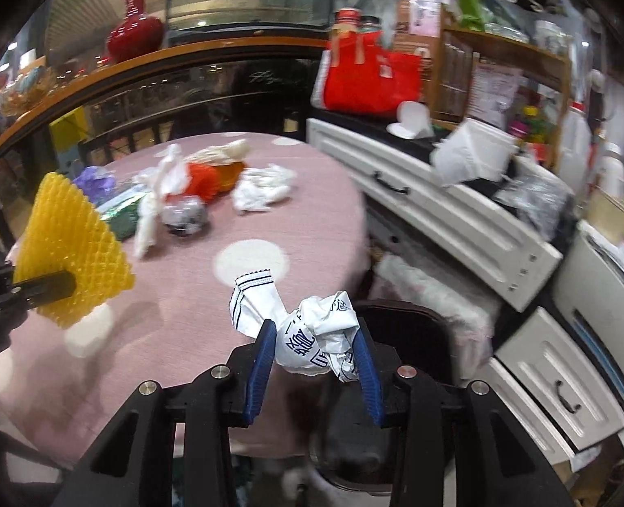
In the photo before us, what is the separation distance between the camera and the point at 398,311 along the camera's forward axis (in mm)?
395

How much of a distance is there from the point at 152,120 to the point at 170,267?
1.153 meters

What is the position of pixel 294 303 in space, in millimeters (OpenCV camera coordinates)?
(-14, 40, 197)

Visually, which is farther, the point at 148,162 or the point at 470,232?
the point at 148,162

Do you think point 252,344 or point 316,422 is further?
point 316,422

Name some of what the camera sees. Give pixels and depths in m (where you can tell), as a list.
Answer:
- orange net (202, 180)
- dark bin (412, 327): 0.406 m

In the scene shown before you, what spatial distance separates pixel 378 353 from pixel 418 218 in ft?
1.587

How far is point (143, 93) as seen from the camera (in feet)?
2.774

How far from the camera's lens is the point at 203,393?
2.49 inches

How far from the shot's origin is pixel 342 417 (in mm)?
482

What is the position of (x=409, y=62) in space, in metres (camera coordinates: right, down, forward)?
(0.267, -0.537, 0.510)

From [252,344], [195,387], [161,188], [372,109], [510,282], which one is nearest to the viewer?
[195,387]

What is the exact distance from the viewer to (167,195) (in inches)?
8.74

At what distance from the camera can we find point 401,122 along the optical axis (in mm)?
532

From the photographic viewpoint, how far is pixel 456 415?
0.194 feet

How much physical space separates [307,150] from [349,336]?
446mm

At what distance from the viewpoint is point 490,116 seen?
42.0 cm

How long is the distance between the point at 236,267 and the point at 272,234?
0.058 meters
